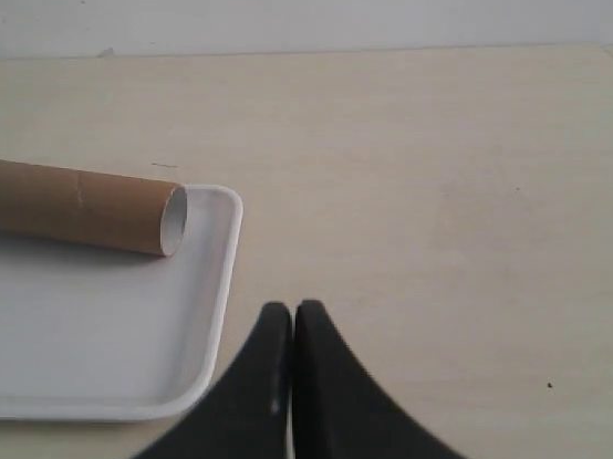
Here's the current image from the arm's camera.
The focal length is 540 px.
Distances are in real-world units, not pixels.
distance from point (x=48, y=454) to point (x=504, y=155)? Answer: 39.3 cm
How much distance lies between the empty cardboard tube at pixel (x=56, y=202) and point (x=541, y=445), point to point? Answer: 31.2 cm
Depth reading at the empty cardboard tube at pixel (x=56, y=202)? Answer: 35.6 cm
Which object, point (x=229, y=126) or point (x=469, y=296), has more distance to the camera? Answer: point (x=229, y=126)
